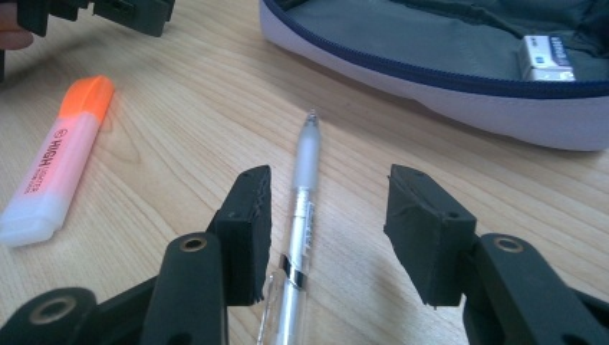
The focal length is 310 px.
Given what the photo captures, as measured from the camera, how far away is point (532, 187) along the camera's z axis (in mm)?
136

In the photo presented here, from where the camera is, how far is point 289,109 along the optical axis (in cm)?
18.6

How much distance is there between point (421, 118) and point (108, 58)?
24.6 centimetres

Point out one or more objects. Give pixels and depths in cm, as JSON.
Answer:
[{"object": "orange cap", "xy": [88, 97], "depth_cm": 19.5}]

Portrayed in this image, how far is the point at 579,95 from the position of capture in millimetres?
113

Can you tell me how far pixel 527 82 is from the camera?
116 mm

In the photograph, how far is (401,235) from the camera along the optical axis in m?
0.089

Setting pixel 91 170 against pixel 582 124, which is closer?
pixel 582 124

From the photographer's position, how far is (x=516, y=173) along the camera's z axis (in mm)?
141

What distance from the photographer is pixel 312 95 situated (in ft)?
0.628

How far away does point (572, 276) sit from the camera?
0.112 meters

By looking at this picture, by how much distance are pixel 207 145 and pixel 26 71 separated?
0.202 metres

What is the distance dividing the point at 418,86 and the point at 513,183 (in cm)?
6.0

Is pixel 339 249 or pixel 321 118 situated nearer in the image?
pixel 339 249

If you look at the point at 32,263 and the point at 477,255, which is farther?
the point at 32,263

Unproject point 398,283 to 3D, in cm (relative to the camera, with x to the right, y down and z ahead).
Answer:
(3.6, 4.2, 11.8)

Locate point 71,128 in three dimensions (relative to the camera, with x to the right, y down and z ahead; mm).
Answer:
(-134, -25, 179)

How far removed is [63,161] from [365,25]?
0.204m
